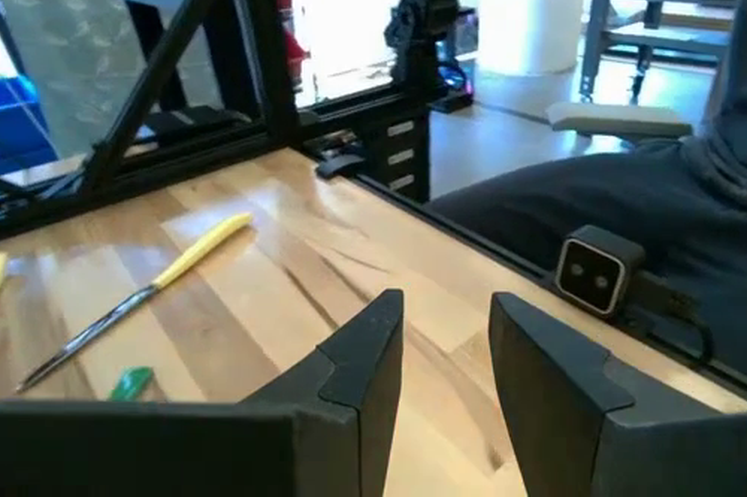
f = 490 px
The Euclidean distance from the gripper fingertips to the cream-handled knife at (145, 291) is 34.0 centimeters.
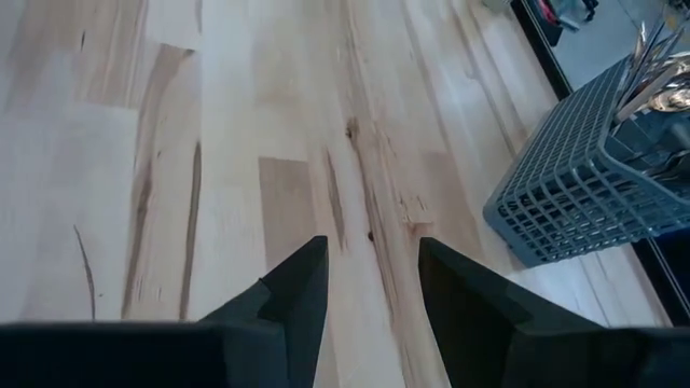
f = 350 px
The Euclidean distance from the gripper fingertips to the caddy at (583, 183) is 27.4 centimeters.
